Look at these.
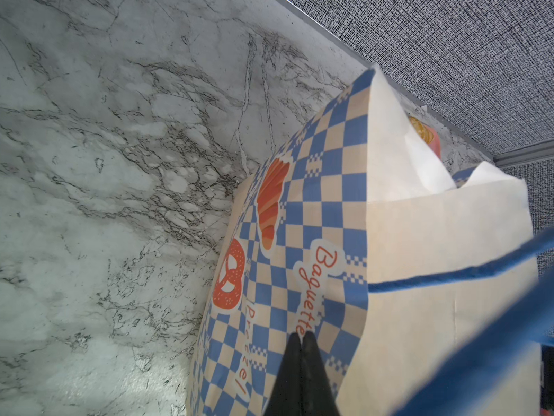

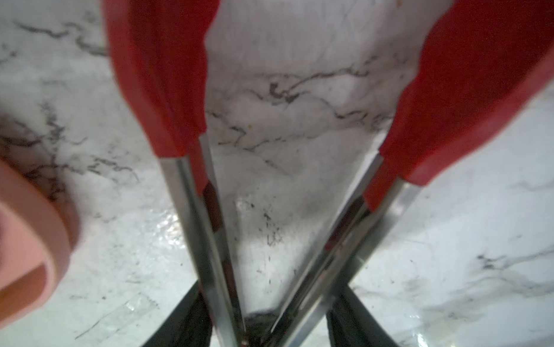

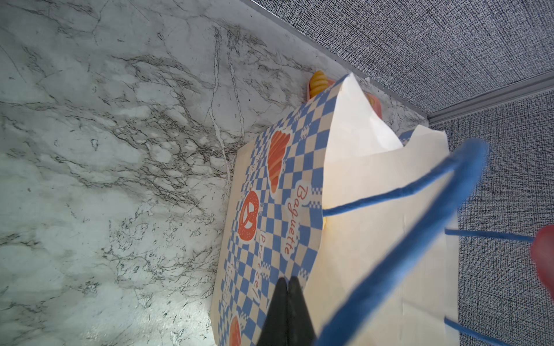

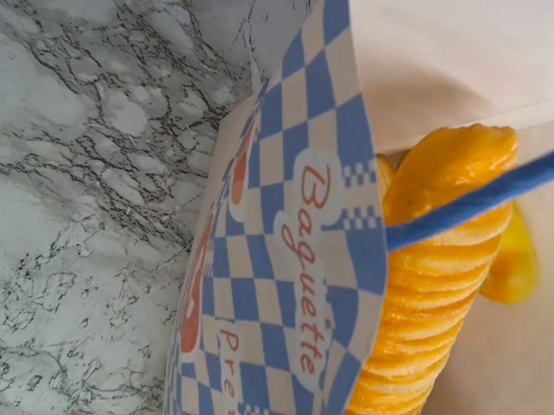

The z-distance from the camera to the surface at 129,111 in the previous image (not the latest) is 302 millimetres.
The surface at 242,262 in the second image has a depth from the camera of 94 millimetres.
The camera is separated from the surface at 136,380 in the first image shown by 281 millimetres.
